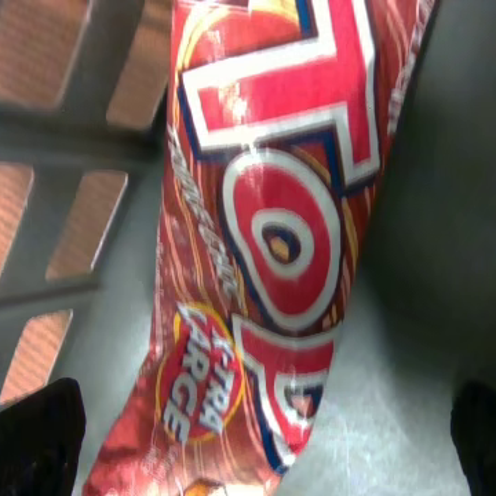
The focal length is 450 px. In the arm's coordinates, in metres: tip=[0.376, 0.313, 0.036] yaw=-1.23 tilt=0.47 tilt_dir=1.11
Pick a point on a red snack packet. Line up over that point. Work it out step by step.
Red snack packet: pixel (292, 69)
Spot straight below the gripper: (262, 407)
Gap right in the image ≈ 0.009 m
Gap up in the image ≈ 0.065 m
Image right, in the arm's axes = (cos(yaw), sin(yaw)) = (cos(-1.23), sin(-1.23)) = (0.334, -0.942)
Image up, in the arm's axes = (-sin(yaw), cos(yaw)) = (0.942, 0.334)
Move = gap right * image right + gap up * image up = 0.009 * (0.334, -0.942) + 0.065 * (0.942, 0.334) = (0.064, 0.013) m
Goal = tip + move = (0.376, 0.313) + (0.064, 0.013) = (0.440, 0.326) m
Length of the move = sqrt(0.064^2 + 0.013^2) = 0.065 m
Lined up already (within 0.02 m)? 0.065 >= 0.02, so no
